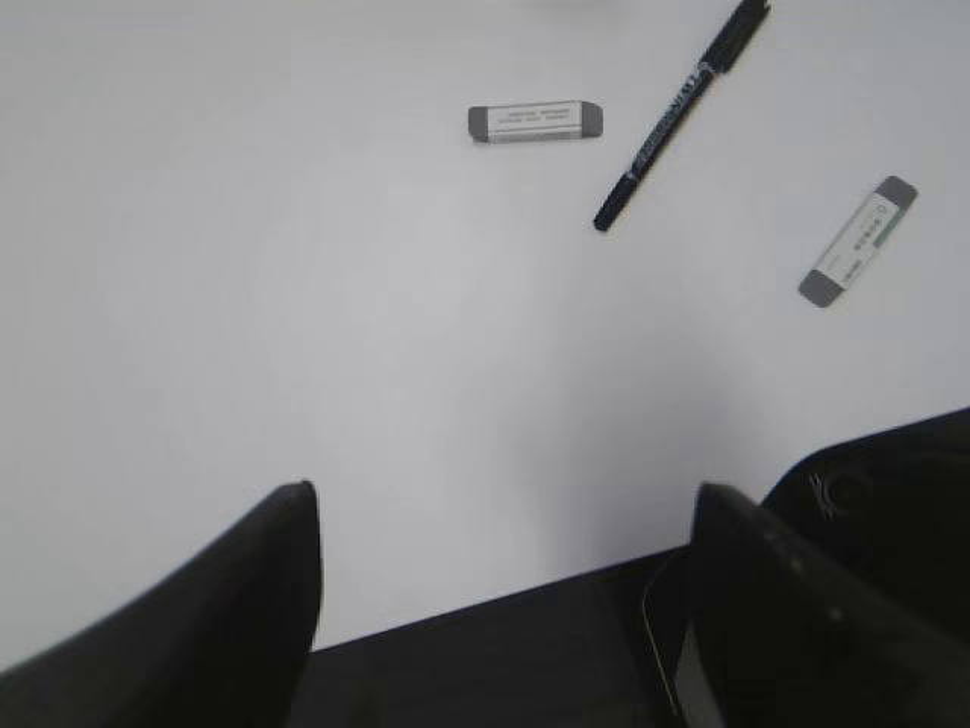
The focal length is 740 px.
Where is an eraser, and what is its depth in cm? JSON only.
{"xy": [556, 120], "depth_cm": 36.1}
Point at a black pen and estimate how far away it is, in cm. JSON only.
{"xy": [735, 34], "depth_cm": 35.7}
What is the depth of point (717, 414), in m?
0.34
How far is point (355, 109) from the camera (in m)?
0.38
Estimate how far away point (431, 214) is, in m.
0.37
